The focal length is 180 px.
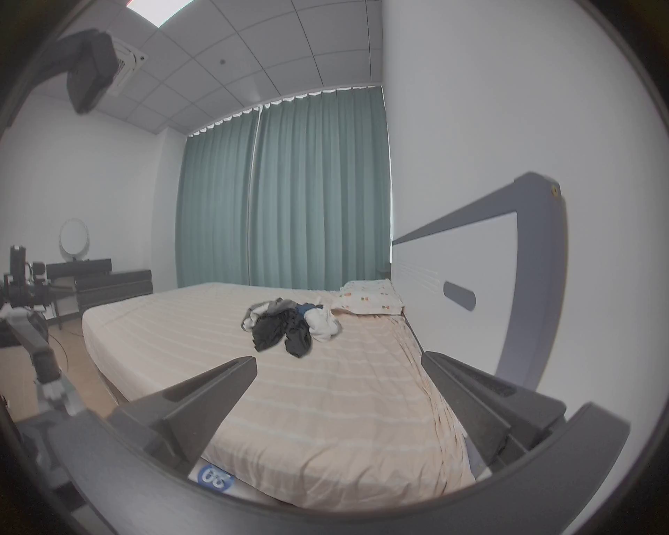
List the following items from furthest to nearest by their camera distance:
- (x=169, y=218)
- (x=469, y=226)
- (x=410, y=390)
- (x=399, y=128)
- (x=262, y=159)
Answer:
1. (x=169, y=218)
2. (x=262, y=159)
3. (x=399, y=128)
4. (x=410, y=390)
5. (x=469, y=226)

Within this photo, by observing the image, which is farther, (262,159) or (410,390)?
(262,159)

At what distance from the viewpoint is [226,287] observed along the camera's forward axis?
1.708 m

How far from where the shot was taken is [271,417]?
0.322 metres

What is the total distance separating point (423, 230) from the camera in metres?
0.626

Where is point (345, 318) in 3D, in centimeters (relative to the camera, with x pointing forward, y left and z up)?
(95.4, -6.4, -27.4)

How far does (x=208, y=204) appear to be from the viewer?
226.2cm

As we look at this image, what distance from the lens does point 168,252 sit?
2359 millimetres

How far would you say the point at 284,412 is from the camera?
1.115 ft

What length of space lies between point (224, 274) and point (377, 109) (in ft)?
9.638

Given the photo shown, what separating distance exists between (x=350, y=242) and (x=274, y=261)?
3.082 ft

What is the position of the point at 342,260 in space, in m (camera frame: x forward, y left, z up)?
(1.986, -0.099, 0.082)

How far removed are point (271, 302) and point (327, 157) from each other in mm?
1807

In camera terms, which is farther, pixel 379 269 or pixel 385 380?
pixel 379 269

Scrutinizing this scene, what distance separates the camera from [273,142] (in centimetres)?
199.2

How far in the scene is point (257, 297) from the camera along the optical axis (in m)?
1.375

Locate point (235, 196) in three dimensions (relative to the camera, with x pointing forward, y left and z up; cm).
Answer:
(216.3, 133.2, 95.6)

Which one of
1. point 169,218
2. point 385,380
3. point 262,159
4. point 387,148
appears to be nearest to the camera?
point 385,380

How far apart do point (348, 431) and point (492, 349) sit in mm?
310

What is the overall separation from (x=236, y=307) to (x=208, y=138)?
116.70 inches

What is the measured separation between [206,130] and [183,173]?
0.836 metres

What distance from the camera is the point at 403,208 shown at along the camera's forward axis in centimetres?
107.0

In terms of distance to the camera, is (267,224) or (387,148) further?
(267,224)
